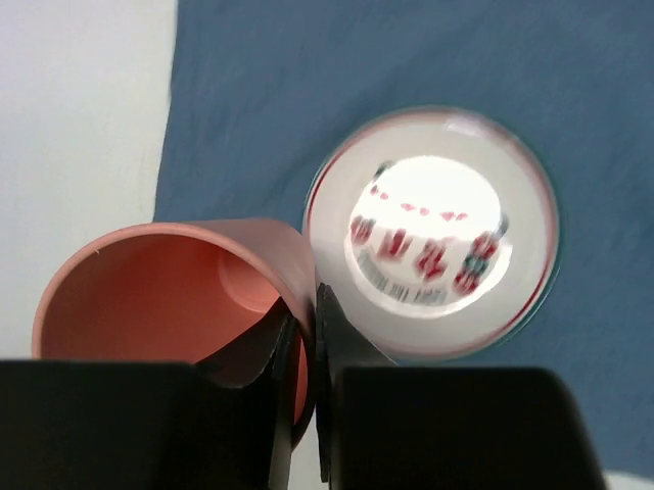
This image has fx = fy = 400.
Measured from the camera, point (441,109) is 13 in away.
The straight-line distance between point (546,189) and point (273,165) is 9 in.
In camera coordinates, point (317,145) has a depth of 13 in.
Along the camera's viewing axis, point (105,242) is 5 in out.
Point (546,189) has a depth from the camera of 12 in.
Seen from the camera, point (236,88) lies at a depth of 14 in.
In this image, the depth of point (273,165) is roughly 14 in.
